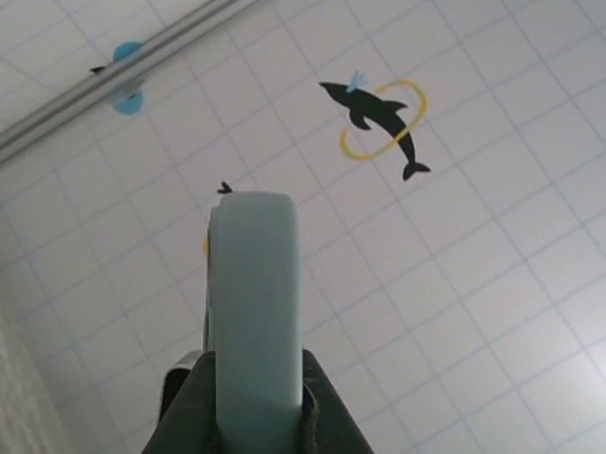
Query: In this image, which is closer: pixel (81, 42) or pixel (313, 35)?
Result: pixel (81, 42)
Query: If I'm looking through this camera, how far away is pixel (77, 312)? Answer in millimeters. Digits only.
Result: 789
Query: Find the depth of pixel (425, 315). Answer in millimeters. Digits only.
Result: 775
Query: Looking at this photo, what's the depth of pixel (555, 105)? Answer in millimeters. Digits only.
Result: 783
